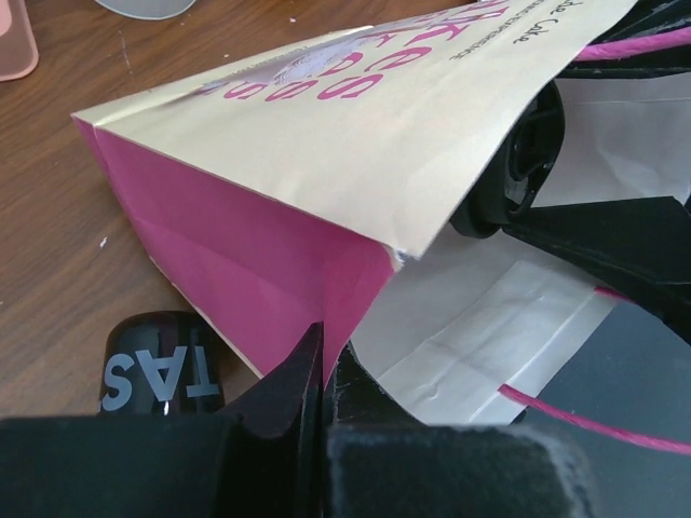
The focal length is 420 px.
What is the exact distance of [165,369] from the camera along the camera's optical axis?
24.8 centimetres

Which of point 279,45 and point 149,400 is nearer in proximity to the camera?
point 149,400

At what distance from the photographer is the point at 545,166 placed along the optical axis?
0.203 metres

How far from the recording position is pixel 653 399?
476 mm

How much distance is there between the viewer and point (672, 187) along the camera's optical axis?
0.181 m

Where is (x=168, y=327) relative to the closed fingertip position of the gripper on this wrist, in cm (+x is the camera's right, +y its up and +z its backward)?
(-10.7, -1.6, -11.4)

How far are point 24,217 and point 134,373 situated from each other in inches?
6.08

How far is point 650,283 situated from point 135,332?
26.6 cm

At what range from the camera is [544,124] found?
19.2 cm

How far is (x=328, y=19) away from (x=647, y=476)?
588 mm

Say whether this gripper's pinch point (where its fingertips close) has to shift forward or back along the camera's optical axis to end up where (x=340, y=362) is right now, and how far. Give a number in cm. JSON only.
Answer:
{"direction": "back", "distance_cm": 4.3}

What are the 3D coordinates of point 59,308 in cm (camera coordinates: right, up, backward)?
(-20.7, -3.2, -29.4)

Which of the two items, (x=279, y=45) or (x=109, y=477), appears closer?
(x=109, y=477)

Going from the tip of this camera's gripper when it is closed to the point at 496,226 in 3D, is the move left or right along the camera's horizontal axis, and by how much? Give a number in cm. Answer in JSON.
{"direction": "right", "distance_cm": 7.5}

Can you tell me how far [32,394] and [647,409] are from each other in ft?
1.915

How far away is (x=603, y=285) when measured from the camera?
0.640ft

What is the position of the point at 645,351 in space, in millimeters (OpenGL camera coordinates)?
(344, -104, -489)

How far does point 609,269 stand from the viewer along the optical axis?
0.545ft

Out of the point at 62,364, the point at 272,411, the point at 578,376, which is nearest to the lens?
the point at 272,411

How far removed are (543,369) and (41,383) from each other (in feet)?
1.023

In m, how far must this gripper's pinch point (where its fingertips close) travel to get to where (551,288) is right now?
0.123

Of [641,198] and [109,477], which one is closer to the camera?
[109,477]

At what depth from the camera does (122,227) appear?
319 mm

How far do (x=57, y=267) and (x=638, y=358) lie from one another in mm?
584

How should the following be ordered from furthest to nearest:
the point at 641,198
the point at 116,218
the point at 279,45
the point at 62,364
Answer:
the point at 279,45
the point at 116,218
the point at 62,364
the point at 641,198

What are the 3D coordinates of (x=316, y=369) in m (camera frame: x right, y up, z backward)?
(-0.009, -0.026, -0.101)

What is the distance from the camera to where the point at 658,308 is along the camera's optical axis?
0.516ft
